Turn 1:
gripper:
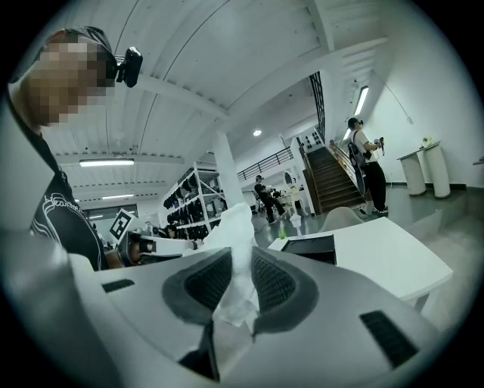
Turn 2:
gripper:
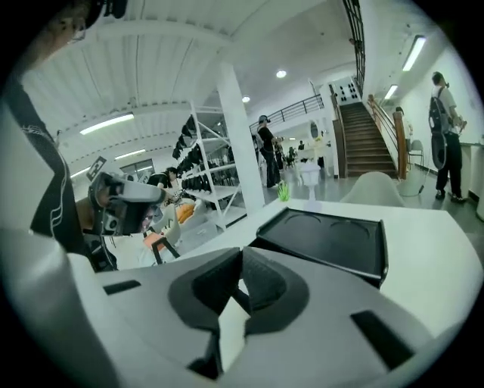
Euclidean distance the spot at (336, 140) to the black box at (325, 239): 2.7 m
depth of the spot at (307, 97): 3.9 m
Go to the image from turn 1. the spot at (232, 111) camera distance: 1.8 m
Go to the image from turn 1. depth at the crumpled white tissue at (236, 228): 0.1 m
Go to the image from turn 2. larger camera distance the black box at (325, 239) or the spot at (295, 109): The spot at (295, 109)
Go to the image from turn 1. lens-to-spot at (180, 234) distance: 2.3 m
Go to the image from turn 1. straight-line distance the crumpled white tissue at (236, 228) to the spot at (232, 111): 2.2 m
